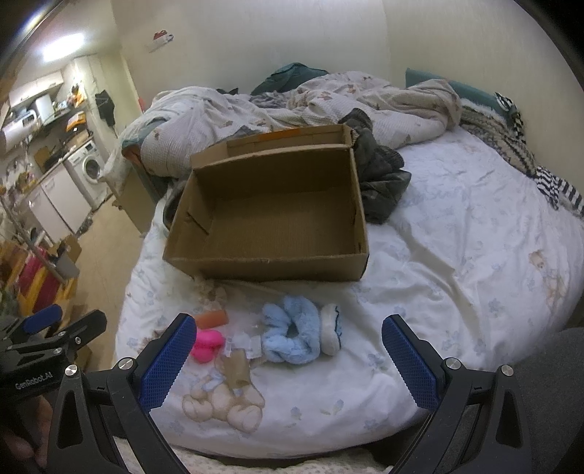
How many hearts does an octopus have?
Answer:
An octopus has three hearts.
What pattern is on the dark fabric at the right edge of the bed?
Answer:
Black and white pattern
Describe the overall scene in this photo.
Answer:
An open, empty cardboard box sits on a bed with white bedding, with a few small soft items lying in front of it, including pink and blue ones. Rumpled blankets and dark clothing are piled behind the box, and a cluttered area with a washing machine is visible to the left. Blue-tipped gripper fingers reach in from the bottom of the view.
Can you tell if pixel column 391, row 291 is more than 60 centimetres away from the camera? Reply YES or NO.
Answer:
NO
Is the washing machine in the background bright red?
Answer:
No, the washing machine in the background is white.
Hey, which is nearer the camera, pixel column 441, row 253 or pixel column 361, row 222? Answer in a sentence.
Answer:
It's pixel column 361, row 222.
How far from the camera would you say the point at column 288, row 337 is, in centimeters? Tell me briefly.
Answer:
Estimated at 26.7 centimetres.
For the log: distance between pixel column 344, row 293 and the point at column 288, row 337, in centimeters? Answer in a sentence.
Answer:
That's roughly 9.3 centimetres.
